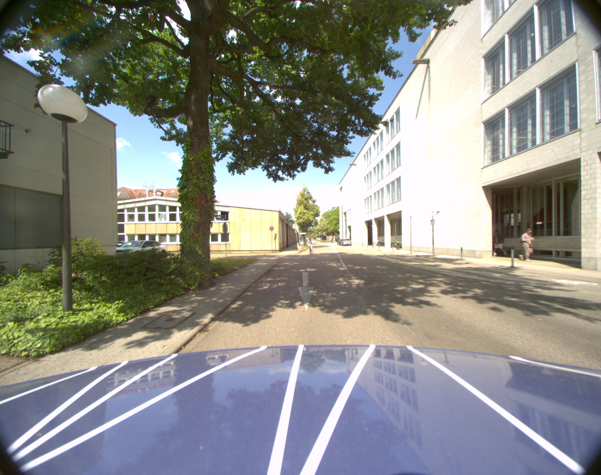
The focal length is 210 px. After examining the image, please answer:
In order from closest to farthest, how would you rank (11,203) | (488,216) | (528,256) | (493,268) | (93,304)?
(93,304) < (11,203) < (493,268) < (528,256) < (488,216)

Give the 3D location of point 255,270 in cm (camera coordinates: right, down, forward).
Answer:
(-239, 160, 1093)

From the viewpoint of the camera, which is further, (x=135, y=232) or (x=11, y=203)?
(x=135, y=232)

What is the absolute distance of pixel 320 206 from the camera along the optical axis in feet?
128

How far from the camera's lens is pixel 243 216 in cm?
2433

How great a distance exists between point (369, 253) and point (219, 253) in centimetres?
1591

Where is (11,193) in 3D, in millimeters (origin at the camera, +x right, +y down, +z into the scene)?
(-10549, -1677, 7665)

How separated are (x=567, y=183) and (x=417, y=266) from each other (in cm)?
1257

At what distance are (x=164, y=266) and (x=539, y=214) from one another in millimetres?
21125

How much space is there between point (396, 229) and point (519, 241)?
21.5 m

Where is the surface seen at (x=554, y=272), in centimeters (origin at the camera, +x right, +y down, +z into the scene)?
(1050, 135, 876)

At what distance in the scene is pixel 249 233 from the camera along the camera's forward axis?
24348 mm

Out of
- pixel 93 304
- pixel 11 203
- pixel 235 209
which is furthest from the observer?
pixel 235 209

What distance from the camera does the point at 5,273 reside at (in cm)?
673

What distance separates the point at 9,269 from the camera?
7490 millimetres

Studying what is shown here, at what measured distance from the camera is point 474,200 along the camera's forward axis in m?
14.4

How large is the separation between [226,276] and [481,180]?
16.6 m

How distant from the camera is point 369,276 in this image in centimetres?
839

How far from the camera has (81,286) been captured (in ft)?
15.1

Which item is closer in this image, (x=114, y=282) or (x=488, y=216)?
(x=114, y=282)

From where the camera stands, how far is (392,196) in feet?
92.2

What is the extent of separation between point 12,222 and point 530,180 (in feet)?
79.7

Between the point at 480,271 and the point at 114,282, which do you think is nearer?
the point at 114,282
